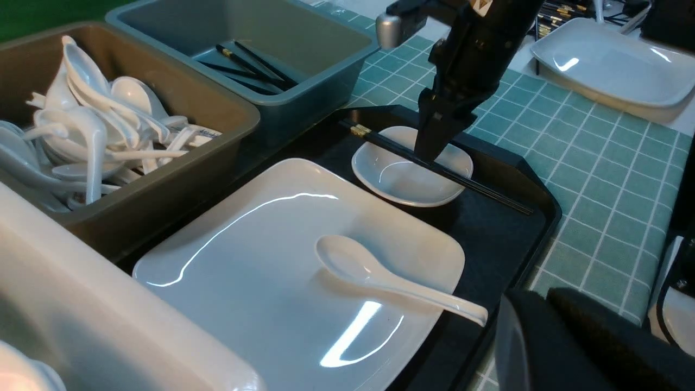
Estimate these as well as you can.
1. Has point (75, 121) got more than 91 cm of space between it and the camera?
No
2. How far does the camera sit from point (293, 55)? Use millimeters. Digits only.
737
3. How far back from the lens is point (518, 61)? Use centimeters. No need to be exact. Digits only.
83
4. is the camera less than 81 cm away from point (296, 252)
Yes
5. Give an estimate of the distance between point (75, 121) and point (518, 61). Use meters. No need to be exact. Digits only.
0.68
